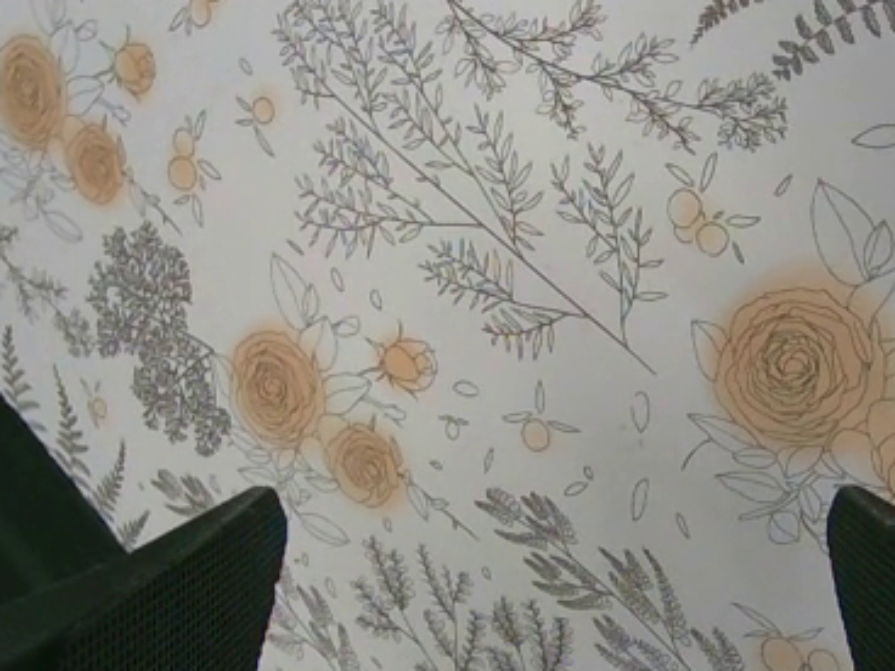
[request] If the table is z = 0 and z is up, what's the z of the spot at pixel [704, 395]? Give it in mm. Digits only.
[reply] 0
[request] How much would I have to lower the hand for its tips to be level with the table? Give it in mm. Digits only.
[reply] 105
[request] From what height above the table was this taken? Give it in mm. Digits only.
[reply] 230
